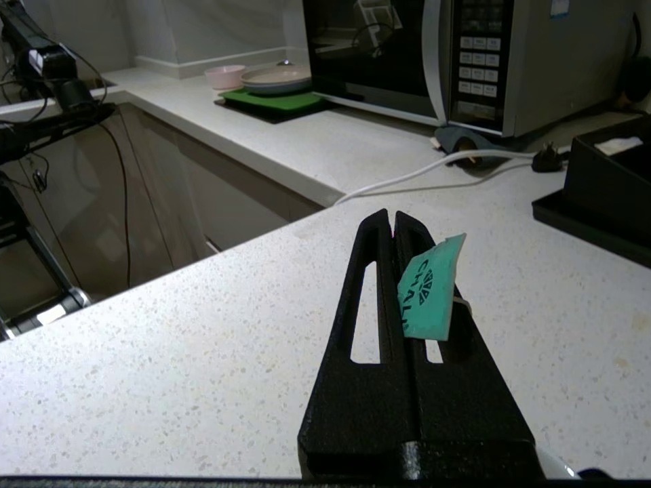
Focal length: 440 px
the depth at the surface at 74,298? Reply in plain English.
The surface at 74,298 appears at a camera distance of 106.1 centimeters.
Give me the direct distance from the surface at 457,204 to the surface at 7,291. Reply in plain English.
In the real scene, the surface at 457,204 and the surface at 7,291 are separated by 144.1 centimeters, point to point.
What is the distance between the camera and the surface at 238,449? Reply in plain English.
The surface at 238,449 is at a depth of 27.8 centimeters.
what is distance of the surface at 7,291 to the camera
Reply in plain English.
The surface at 7,291 lies at roughly 139.9 centimeters from the camera.
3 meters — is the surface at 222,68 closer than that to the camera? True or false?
True
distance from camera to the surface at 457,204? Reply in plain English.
The surface at 457,204 is at a depth of 52.2 centimeters.
